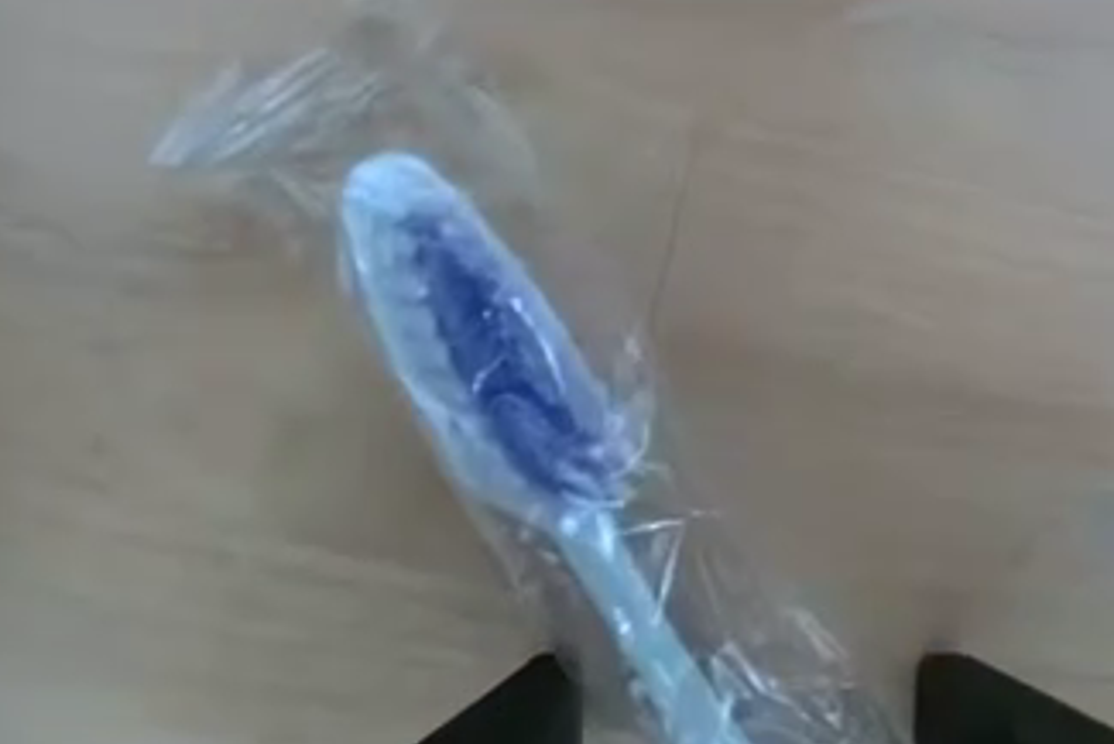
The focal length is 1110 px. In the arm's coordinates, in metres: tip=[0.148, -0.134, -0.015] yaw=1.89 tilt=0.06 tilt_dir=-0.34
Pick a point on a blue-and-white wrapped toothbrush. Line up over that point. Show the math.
Blue-and-white wrapped toothbrush: at (570, 502)
Where the gripper would land: (749, 687)
Error right in the image ~ -0.016 m
Error up in the image ~ 0.020 m
Image right, in the arm's axes = (cos(yaw), sin(yaw)) = (cos(1.89), sin(1.89)) = (-0.314, 0.949)
Image up, in the arm's axes = (-sin(yaw), cos(yaw)) = (-0.949, -0.314)
Move = error right * image right + error up * image up = -0.016 * (-0.314, 0.949) + 0.020 * (-0.949, -0.314) = (-0.014, -0.021) m
Target = tip + move = (0.148, -0.134) + (-0.014, -0.021) = (0.134, -0.155) m
Length of the move = sqrt((-0.014)**2 + (-0.021)**2) = 0.025 m
Lined up already (within 0.02 m)? 0.025 >= 0.02, so no
